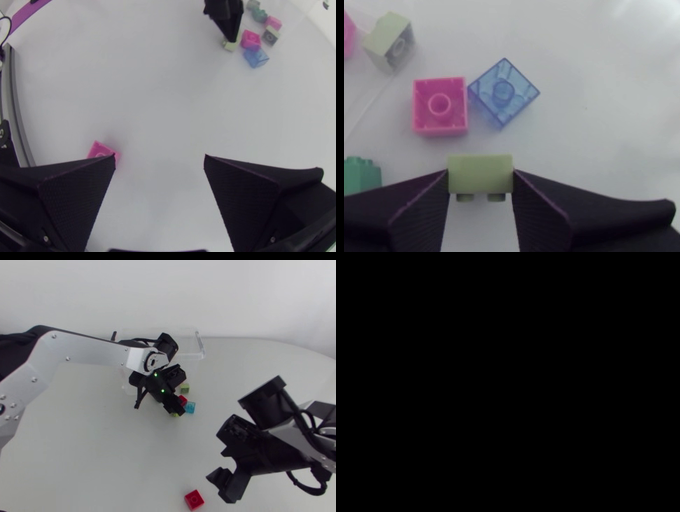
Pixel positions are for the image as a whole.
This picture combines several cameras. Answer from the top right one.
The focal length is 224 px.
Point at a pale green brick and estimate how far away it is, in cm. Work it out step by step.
Location: (480, 168)
Opposite edges: (480, 155), (480, 194)
Size in the image = 194 - 155 = 39 px
Physical size ≈ 1.8 cm
Distance = focal length × physical size / size in the image = 224 × 1.8 / 39 = 10.3 cm
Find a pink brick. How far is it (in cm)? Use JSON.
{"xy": [439, 106], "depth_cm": 13.1}
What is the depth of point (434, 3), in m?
0.175
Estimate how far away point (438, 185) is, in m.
0.082
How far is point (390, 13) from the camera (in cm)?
13.0
